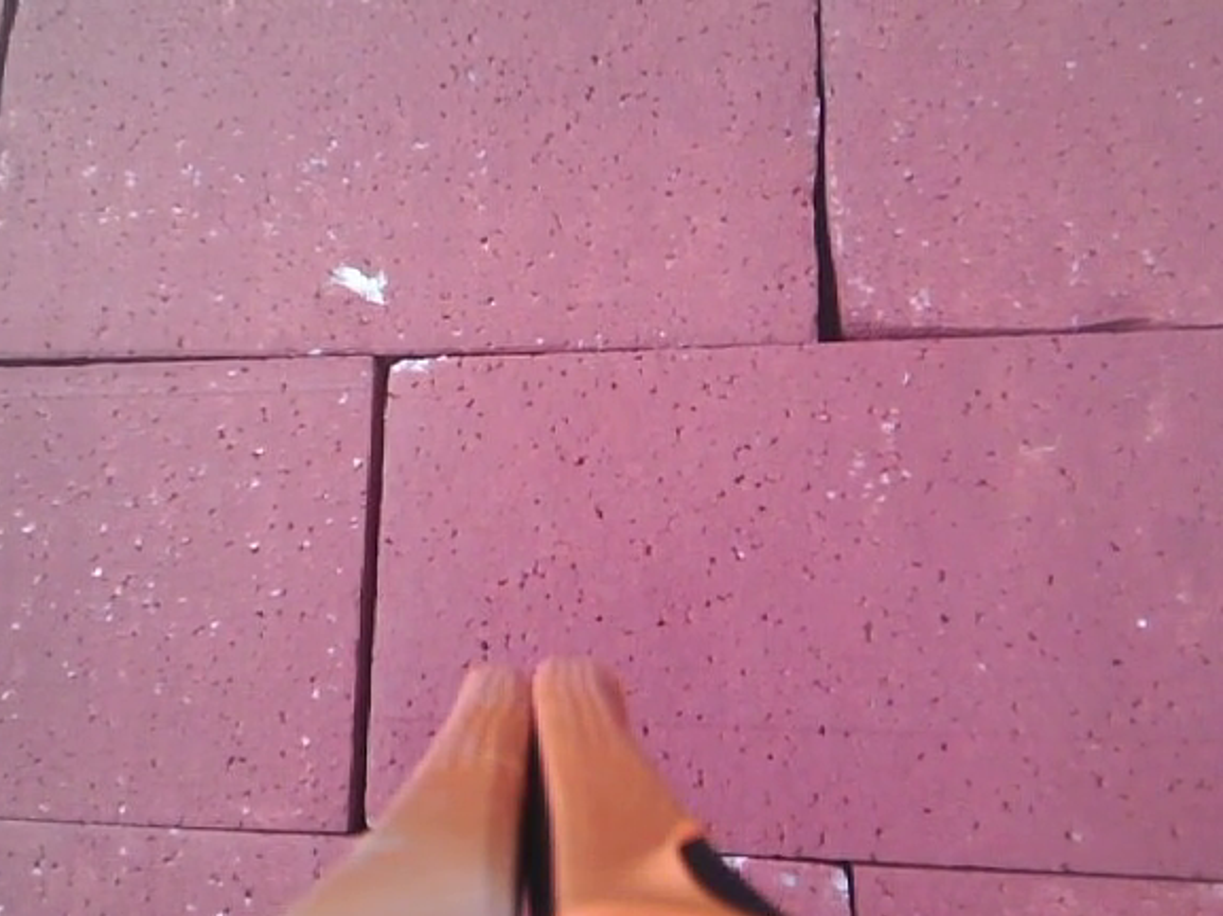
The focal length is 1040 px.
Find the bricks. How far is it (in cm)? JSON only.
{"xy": [800, 571], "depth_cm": 24.3}
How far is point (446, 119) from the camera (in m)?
0.286
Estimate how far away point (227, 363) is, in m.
0.282
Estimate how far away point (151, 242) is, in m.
0.294
